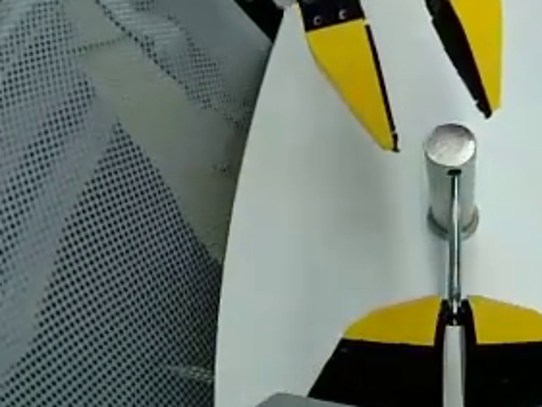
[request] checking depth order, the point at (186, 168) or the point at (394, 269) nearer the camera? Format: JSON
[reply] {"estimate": "point at (394, 269)"}
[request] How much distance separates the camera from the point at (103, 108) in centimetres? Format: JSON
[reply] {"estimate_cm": 22.7}
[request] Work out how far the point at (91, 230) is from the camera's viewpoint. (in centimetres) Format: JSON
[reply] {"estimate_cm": 21.5}
